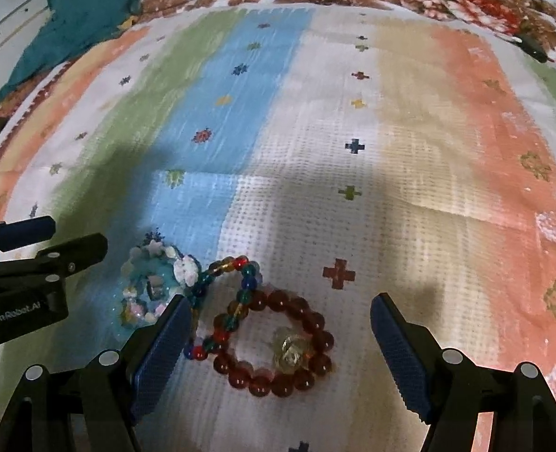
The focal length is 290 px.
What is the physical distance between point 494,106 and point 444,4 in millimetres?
344

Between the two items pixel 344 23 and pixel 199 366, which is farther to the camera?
pixel 344 23

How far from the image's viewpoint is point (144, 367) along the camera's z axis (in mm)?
72

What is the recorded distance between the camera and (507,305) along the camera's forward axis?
0.486 ft

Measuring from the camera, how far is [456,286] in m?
0.161

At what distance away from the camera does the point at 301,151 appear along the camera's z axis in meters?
0.231

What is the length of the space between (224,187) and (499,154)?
25.3cm

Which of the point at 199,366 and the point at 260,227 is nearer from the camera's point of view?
the point at 199,366

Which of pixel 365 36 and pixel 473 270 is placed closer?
pixel 473 270

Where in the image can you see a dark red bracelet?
(281, 343)

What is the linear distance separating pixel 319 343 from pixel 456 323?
8.9cm

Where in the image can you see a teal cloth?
[83,9]

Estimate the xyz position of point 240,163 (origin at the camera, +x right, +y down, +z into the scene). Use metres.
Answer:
(-0.031, -0.051, 0.234)

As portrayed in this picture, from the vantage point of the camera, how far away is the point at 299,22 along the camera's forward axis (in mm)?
366

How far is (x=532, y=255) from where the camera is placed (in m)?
0.160

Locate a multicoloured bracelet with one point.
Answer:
[222,296]

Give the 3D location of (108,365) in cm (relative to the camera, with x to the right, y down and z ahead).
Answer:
(-5.0, 4.1, 6.7)

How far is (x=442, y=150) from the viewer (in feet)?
0.707

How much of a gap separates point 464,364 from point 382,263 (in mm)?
113

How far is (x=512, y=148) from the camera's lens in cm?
21.1
